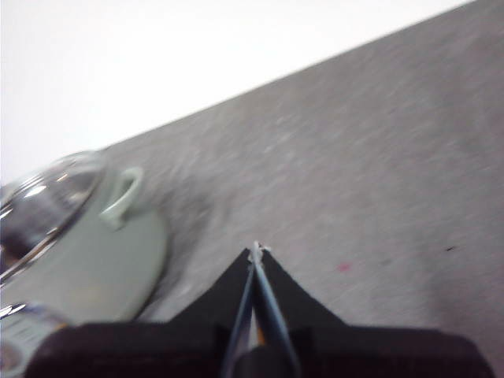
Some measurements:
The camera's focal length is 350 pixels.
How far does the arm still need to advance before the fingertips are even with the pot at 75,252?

~16.9 cm.

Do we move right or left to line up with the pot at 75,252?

Left.

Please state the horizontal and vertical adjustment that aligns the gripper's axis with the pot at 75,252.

16.7 cm to the left; 10.1 cm down.

